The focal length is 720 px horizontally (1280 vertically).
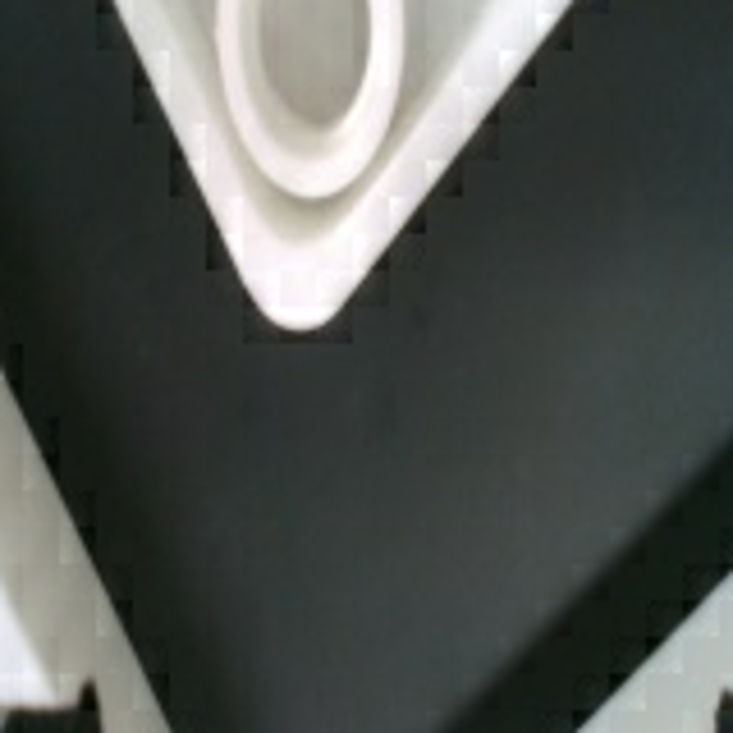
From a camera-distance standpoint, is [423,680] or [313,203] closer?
[313,203]

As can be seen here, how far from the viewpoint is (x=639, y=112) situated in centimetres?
16.1

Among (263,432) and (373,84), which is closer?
(373,84)

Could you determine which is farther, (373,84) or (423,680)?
(423,680)

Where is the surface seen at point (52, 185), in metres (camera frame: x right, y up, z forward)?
(-0.068, 0.022, 0.158)

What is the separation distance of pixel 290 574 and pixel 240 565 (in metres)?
0.012

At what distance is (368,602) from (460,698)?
2.7 cm

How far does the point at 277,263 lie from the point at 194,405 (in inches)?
1.73

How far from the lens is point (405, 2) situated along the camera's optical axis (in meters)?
0.153

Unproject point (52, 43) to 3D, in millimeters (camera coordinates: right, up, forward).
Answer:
(-66, 38, 153)

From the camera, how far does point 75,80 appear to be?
0.155 metres

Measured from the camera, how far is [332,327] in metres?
0.165

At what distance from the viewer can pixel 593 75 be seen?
15.9 centimetres

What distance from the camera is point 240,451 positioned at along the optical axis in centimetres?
16.8

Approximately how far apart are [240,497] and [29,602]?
46mm

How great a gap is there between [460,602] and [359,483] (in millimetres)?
30

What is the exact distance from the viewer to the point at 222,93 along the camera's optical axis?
5.33 inches

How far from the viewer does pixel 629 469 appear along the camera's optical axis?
6.82 inches

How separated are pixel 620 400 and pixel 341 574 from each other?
70 millimetres

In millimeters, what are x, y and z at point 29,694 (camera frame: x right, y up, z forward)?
(-67, -37, 145)

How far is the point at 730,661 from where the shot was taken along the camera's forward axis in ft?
0.545
